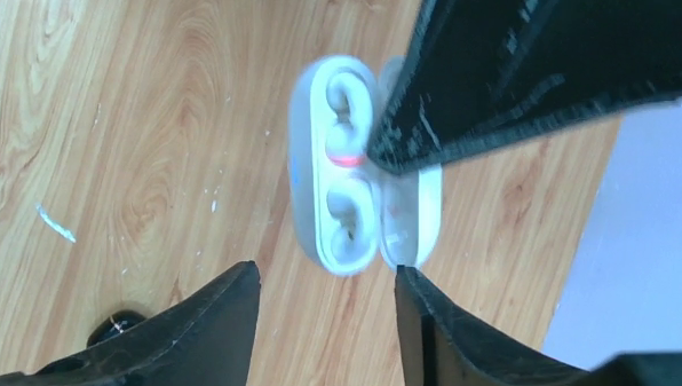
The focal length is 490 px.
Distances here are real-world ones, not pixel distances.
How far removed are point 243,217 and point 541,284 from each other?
0.419 meters

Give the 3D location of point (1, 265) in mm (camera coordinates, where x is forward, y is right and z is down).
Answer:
(313, -218, 46)

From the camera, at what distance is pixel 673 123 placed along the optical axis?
0.592 metres

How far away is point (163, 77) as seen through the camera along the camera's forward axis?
1.123 feet

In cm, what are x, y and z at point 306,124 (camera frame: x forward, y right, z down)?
(14.9, -1.0, -2.0)

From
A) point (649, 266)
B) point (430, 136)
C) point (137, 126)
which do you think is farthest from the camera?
point (649, 266)

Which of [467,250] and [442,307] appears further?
[467,250]

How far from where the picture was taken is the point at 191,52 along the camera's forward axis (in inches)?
13.75

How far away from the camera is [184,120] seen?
0.356 metres

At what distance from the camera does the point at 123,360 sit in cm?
7.8

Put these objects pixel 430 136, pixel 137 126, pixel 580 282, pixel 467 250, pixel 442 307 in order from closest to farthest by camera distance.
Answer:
pixel 442 307 → pixel 430 136 → pixel 137 126 → pixel 467 250 → pixel 580 282

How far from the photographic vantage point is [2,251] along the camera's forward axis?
1.023 ft

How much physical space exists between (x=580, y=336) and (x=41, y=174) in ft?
2.022

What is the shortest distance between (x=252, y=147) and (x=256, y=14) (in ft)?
0.320

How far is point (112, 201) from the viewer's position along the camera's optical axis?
340 millimetres

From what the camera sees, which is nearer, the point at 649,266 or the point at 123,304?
the point at 123,304

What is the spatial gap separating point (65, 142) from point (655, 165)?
2.063 ft

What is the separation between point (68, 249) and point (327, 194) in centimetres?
25.9

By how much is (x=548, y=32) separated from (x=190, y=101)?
0.294 metres

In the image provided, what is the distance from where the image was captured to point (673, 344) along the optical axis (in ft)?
1.746

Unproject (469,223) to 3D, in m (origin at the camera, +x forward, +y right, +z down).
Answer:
(0.529, 0.139, 0.034)

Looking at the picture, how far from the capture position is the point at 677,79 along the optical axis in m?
0.089
